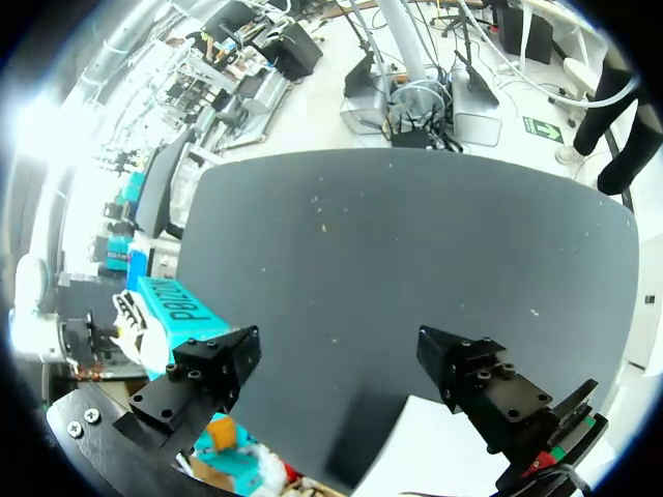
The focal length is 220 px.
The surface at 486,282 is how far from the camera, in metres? It's roughly 0.232m from the lens.
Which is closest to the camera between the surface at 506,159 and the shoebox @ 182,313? It's the shoebox @ 182,313.
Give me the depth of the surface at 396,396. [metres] That's 0.260m.
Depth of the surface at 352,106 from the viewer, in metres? Looks like 0.911m.
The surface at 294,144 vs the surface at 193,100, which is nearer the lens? Closer: the surface at 294,144
